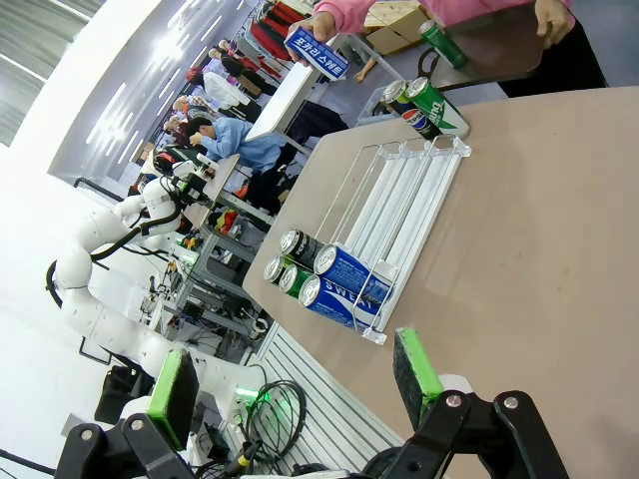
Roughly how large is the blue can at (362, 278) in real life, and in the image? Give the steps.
True size ≈ 13.0 cm
Opposite edges: (318, 255), (387, 291)
Size in pixels = √((387 - 318)² + (291 - 255)²) = 78 px
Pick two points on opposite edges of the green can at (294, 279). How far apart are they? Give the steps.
True size ≈ 5.0 cm
Opposite edges: (286, 294), (301, 267)
Size in pixels = √((301 - 286)² + (294 - 267)²) = 31 px
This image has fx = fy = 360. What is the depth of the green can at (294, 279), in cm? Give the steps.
Distance from the camera = focal length × true size / size in pixels = 360 × 5.0 / 31 = 58.1 cm
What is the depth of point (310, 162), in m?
1.21
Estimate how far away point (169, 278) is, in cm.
302.5
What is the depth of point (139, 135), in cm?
538.0
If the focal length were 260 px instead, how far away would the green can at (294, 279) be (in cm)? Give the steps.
Distance from the camera = focal length × true size / size in pixels = 260 × 5.0 / 31 = 41.9 cm
